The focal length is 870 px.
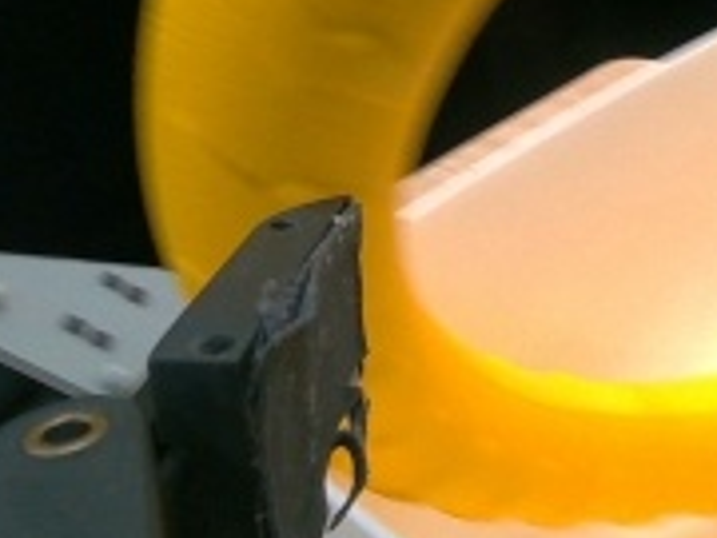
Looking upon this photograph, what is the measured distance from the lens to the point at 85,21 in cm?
118.4

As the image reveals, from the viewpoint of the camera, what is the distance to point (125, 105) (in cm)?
124.7

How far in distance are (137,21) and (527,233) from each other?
1063 mm

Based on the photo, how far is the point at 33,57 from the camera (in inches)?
46.00

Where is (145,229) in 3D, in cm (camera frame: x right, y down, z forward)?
(-29.3, -6.0, 131.6)

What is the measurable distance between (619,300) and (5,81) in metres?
1.040

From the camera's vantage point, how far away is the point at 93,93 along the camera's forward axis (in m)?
1.219

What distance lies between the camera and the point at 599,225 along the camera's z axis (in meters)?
0.277

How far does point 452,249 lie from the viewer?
9.89 inches

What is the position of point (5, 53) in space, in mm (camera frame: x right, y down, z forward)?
(-423, -268, 1152)

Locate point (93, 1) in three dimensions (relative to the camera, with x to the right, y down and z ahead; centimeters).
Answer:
(-33.3, -34.7, 118.3)

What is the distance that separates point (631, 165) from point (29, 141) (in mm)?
1060

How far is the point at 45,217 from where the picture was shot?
123.9 cm

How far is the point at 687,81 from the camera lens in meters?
0.269

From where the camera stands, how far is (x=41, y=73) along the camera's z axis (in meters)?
1.181

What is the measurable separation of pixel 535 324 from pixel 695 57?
0.338 ft
